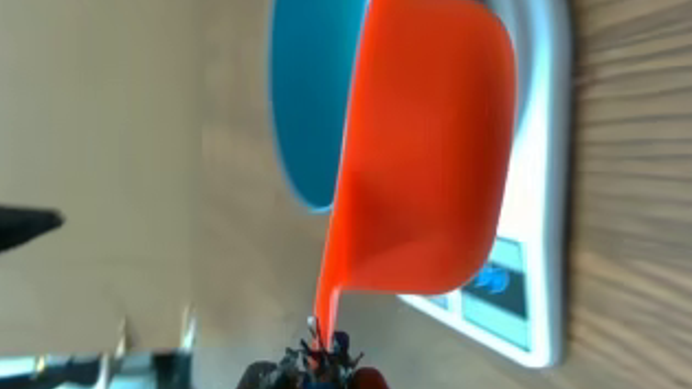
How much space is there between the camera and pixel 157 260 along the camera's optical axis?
1.147 m

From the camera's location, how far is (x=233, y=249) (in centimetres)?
92.9

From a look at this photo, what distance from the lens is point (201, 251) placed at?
1119 mm

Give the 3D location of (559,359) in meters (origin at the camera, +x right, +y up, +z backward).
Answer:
(0.101, -0.077, -0.345)

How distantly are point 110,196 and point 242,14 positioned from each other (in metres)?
0.389

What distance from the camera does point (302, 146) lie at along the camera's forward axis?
1.393 feet

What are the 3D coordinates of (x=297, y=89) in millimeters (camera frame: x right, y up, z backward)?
(-30, 66, -438)

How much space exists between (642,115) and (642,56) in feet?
0.082

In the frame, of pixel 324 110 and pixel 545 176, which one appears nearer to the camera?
pixel 545 176

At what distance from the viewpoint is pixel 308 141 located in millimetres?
427

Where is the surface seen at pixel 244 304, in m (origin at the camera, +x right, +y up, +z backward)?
(-0.123, -0.131, -0.874)

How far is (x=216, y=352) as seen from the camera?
3.365 feet

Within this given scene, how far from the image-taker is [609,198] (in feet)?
1.040

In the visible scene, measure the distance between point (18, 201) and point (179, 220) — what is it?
0.794 feet

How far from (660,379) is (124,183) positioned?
3.060ft

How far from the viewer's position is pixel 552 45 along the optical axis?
0.320 meters

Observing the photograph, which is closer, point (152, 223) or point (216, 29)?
point (216, 29)

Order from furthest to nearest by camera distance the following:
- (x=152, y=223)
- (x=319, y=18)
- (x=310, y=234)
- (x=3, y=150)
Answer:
1. (x=152, y=223)
2. (x=3, y=150)
3. (x=310, y=234)
4. (x=319, y=18)

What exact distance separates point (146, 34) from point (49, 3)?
142mm

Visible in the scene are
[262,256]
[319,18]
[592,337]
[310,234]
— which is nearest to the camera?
[592,337]

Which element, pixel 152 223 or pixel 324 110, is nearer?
pixel 324 110

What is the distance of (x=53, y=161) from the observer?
1.036 m
